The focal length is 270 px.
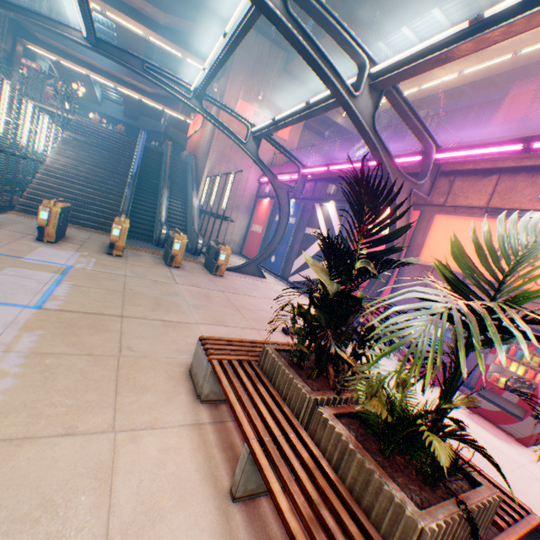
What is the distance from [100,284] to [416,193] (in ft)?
29.4

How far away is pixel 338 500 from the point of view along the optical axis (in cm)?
210

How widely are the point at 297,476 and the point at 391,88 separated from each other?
8.11 meters

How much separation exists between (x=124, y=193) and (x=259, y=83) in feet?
39.9

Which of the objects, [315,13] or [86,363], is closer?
[86,363]

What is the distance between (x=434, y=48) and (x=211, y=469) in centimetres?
766

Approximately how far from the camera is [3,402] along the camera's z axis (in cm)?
275

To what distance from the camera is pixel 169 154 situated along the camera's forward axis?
20359 mm

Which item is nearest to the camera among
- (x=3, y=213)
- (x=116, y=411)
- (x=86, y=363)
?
(x=116, y=411)

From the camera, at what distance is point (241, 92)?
1884 cm

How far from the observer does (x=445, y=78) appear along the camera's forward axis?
15.5 m

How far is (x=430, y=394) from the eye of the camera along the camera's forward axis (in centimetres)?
620

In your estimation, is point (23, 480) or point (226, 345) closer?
point (23, 480)

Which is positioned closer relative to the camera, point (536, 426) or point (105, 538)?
point (105, 538)

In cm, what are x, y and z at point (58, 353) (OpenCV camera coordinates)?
(-292, 115, 374)

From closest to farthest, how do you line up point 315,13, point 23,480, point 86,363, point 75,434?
point 23,480 → point 75,434 → point 86,363 → point 315,13

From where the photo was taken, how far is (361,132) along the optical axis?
675 centimetres

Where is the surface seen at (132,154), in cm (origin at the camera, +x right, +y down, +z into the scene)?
(-980, -818, 1919)

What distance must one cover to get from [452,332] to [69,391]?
164 inches

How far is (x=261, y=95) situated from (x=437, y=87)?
11.2 metres

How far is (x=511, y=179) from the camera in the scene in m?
7.02

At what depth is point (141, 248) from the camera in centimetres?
1254

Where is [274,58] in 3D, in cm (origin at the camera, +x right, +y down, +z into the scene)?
(33, -1506, 1923)
